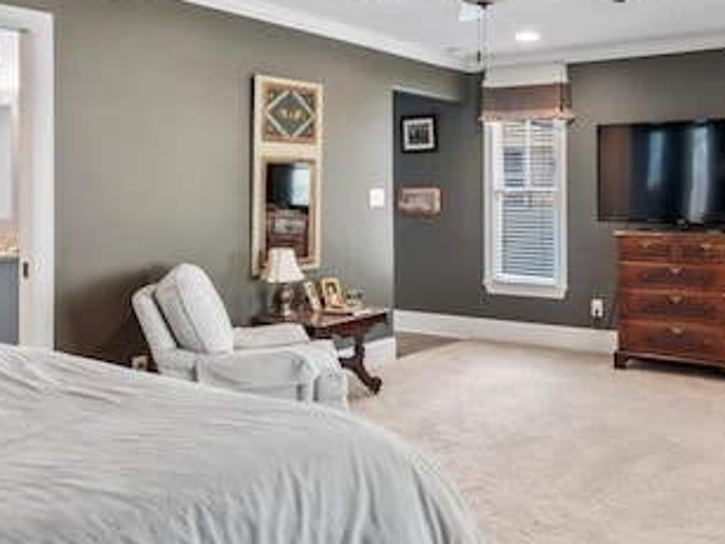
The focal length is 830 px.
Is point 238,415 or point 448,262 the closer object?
point 238,415

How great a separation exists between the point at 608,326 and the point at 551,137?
5.31 feet

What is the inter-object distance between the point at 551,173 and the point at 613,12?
1945mm

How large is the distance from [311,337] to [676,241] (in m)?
2.67

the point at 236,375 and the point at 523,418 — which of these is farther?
the point at 523,418

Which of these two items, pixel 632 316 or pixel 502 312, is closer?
pixel 632 316

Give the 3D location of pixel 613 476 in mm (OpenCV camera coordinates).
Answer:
(1128, 908, 3757)

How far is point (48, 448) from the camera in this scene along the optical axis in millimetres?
1787

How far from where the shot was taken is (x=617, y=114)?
6.42 meters

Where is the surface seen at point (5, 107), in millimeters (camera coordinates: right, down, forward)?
(-2467, -1158, 5864)

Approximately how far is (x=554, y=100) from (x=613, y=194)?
0.94m

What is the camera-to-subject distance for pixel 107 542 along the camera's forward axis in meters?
1.40

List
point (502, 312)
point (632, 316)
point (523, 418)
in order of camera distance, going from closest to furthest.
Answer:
point (523, 418) < point (632, 316) < point (502, 312)

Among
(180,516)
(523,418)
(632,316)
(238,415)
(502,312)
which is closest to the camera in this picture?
(180,516)

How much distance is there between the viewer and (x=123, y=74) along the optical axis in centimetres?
439

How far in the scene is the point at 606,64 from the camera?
6.45 meters

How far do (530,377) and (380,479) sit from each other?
409 cm

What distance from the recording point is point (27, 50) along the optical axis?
4.02 metres

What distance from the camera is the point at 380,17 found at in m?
5.34

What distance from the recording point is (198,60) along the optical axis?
15.7 feet

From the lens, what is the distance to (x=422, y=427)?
15.1 feet

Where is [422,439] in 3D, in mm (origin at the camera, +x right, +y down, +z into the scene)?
(319, 852, 4391)

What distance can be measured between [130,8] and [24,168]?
1.04 m
